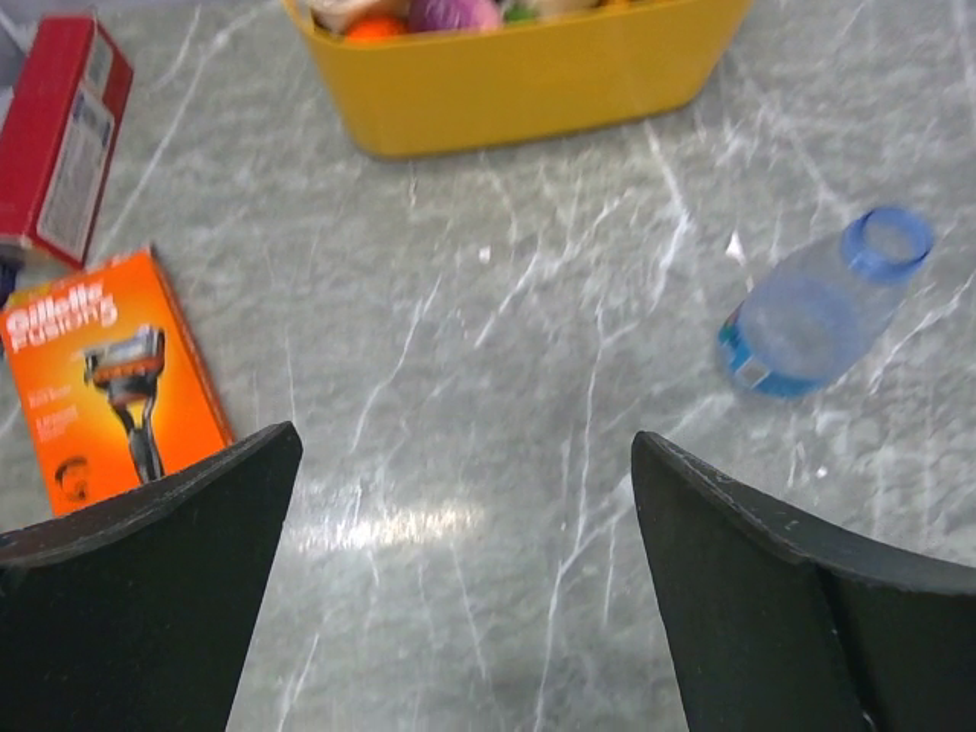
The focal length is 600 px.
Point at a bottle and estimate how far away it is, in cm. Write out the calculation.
Location: (818, 311)
Endpoints: (786, 258), (872, 343)
Span in pixels = √((872 - 786)² + (343 - 258)²) = 121 px
Physical span ≈ 6.0 cm
Depth = focal length × physical span / span in pixels = 600 × 6.0 / 121 = 29.8 cm
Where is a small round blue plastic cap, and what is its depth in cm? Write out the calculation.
Location: (886, 244)
Endpoints: (865, 278), (906, 208)
Span in pixels = √((906 - 865)² + (278 - 208)²) = 81 px
Physical span ≈ 3.4 cm
Depth = focal length × physical span / span in pixels = 600 × 3.4 / 81 = 25.2 cm
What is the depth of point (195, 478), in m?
0.104
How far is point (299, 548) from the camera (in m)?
0.350
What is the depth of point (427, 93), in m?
0.372
